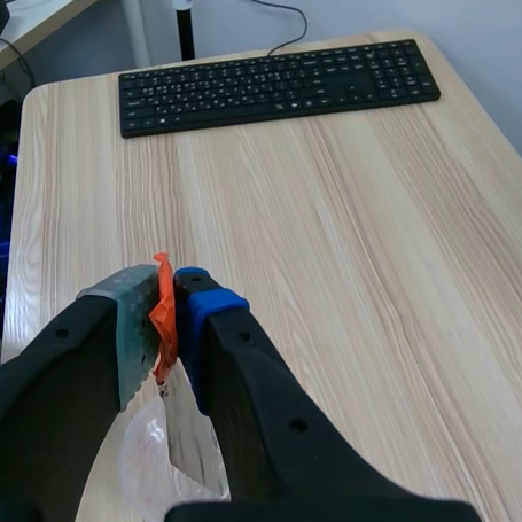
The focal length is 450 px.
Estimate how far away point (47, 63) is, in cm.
107.6
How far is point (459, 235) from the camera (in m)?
0.47
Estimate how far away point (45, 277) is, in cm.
47.5
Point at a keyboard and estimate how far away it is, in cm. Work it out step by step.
Location: (388, 73)
Endpoints: (119, 106), (428, 69)
Apparent size = √((428 - 119)² + (106 - 69)²) = 311 px
Physical size ≈ 41.7 cm
Distance = focal length × physical size / apparent size = 450 × 41.7 / 311 = 60.3 cm
